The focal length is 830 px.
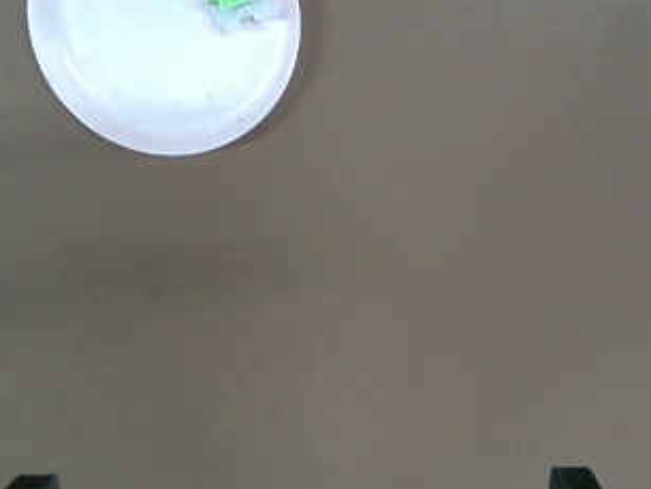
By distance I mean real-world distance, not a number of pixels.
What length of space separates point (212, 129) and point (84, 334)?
19.9 cm

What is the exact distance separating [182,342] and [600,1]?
1.310ft

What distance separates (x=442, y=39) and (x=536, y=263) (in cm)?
18.2

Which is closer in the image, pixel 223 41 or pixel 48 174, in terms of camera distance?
pixel 223 41

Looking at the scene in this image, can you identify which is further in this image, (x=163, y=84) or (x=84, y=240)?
(x=84, y=240)

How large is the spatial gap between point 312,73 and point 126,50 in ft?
0.429

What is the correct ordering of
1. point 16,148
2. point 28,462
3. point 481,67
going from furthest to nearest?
point 28,462 → point 16,148 → point 481,67

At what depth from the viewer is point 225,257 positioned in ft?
2.061

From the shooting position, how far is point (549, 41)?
55.6cm

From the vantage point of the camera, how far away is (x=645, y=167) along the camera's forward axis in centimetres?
58.3

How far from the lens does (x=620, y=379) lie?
2.115ft

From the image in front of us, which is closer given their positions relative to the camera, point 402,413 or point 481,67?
point 481,67

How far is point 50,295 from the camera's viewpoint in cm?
64.9

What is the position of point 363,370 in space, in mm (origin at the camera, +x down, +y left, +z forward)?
(97, -31, 655)

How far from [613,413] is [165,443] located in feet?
1.178

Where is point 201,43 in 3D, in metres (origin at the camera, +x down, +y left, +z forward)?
(-0.140, 0.086, 0.570)

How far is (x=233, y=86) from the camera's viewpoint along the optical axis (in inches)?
22.79

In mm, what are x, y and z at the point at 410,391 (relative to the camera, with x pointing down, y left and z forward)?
(115, -68, 659)

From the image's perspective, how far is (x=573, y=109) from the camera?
572mm

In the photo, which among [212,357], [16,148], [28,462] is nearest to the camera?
[16,148]

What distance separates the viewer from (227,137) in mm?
579

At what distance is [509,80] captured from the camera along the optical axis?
0.567 meters

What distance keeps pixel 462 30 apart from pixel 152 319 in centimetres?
31.9
